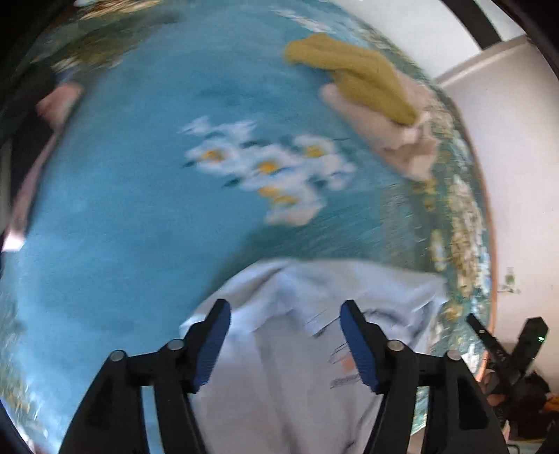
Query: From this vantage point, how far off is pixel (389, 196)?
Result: 323 mm
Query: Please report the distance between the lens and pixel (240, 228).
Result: 218 mm
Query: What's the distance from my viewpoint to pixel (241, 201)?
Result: 223 mm
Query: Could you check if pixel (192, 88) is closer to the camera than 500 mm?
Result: yes
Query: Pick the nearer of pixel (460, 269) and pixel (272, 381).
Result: pixel (272, 381)
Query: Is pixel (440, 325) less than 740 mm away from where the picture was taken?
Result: yes
